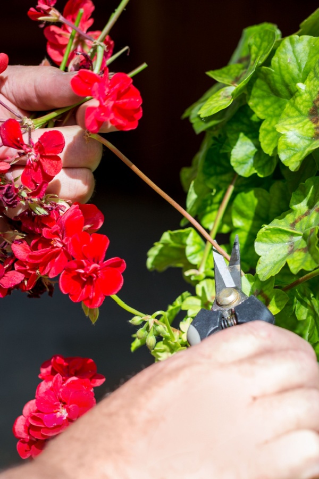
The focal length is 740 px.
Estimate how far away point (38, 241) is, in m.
0.467
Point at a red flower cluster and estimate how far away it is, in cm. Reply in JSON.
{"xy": [56, 402], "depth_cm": 48.8}
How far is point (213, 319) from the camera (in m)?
0.451
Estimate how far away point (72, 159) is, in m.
0.495
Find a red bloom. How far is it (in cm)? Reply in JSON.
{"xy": [91, 271], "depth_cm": 44.8}
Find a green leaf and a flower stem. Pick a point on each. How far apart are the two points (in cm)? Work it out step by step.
Green leaf: pixel (238, 73), depth ~ 54.1 cm
Flower stem: pixel (161, 193), depth ~ 47.5 cm
Offset across the image ~ 10.8 cm
Depth offset = 54.1 - 47.5 = 6.6 cm
Distance = sqrt(offset across the image**2 + depth offset**2) = sqrt(10.8**2 + 6.6**2) = 12.7 cm
